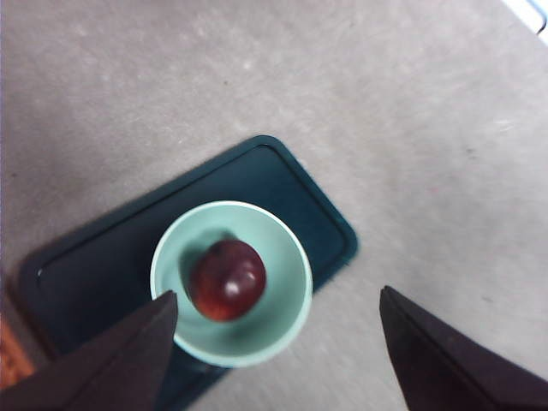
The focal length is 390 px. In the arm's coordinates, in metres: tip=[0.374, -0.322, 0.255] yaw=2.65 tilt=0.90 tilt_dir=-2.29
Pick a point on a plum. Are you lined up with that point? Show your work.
Plum: at (227, 280)
Where the gripper would land if lowered vertically: (208, 375)
Gap right in the picture ~ 0.003 m
Gap up in the picture ~ 0.062 m
Picture right, in the arm's axes = (cos(yaw), sin(yaw)) = (cos(2.65), sin(2.65)) = (-0.882, 0.472)
Picture up, in the arm's axes = (-sin(yaw), cos(yaw)) = (-0.472, -0.882)
Move = gap right * picture right + gap up * picture up = 0.003 * (-0.882, 0.472) + 0.062 * (-0.472, -0.882) = (-0.032, -0.053) m
Goal = tip + move = (0.374, -0.322) + (-0.032, -0.053) = (0.342, -0.375) m
Length of the move = sqrt((-0.032)**2 + (-0.053)**2) = 0.062 m
Lined up (within 0.02 m)? 0.062 >= 0.02, so no
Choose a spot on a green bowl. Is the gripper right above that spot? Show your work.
Green bowl: at (290, 308)
Where the gripper would land if lowered vertically: (208, 375)
Gap right in the picture ~ 0.057 m
Gap up in the picture ~ 0.046 m
Picture right, in the arm's axes = (cos(yaw), sin(yaw)) = (cos(2.65), sin(2.65)) = (-0.882, 0.472)
Picture up, in the arm's axes = (-sin(yaw), cos(yaw)) = (-0.472, -0.882)
Move = gap right * picture right + gap up * picture up = 0.057 * (-0.882, 0.472) + 0.046 * (-0.472, -0.882) = (-0.072, -0.014) m
Goal = tip + move = (0.374, -0.322) + (-0.072, -0.014) = (0.302, -0.336) m
Length of the move = sqrt((-0.072)**2 + (-0.014)**2) = 0.073 m
Lined up (within 0.02 m)? 0.073 >= 0.02, so no
